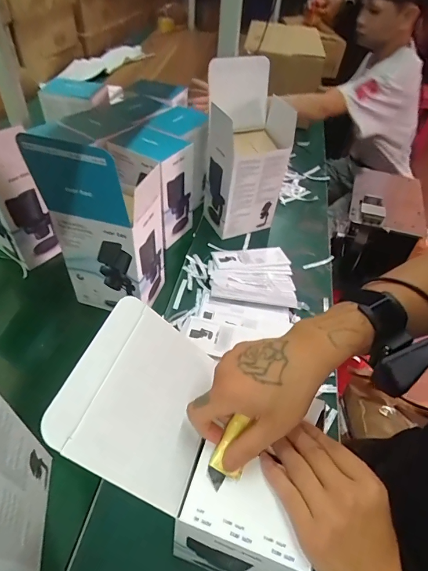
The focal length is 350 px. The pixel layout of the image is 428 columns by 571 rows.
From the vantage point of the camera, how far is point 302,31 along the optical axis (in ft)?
4.426

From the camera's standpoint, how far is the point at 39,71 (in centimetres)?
160.9

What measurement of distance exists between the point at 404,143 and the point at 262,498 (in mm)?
1425

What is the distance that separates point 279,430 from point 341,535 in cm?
8.3

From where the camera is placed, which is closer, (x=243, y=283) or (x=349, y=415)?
(x=243, y=283)

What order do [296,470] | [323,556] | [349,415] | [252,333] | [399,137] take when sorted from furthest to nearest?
[399,137] → [349,415] → [252,333] → [296,470] → [323,556]

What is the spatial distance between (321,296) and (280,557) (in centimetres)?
57.4

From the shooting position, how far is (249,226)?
3.010ft

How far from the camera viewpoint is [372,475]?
0.281 m

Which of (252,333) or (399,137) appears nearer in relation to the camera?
(252,333)

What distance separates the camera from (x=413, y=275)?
0.346 meters

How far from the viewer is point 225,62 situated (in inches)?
28.45

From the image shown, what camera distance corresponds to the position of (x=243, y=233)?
3.044 feet

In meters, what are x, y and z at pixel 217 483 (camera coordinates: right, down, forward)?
(0.003, 0.172, 0.304)

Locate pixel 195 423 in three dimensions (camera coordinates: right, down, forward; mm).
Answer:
(-17, 122, 310)

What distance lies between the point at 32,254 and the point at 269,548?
0.727m

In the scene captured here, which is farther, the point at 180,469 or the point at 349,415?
the point at 349,415

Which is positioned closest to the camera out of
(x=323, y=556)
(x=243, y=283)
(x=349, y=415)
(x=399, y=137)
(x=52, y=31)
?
(x=323, y=556)

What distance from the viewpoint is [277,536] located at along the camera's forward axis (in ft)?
0.930

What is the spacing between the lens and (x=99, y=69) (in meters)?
1.666

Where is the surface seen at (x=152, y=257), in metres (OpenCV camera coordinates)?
(-0.119, -0.054, 0.680)

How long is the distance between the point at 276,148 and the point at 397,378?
65.8 cm

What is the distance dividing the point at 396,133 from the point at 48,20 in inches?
60.31
